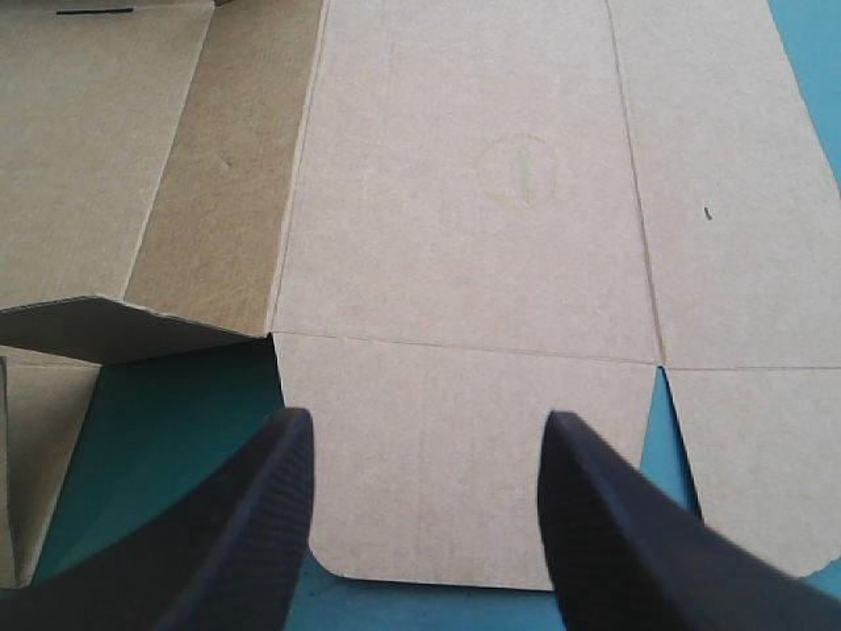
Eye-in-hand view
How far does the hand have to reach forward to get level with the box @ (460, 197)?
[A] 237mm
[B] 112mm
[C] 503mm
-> A
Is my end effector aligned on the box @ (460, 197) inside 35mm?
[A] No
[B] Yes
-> B
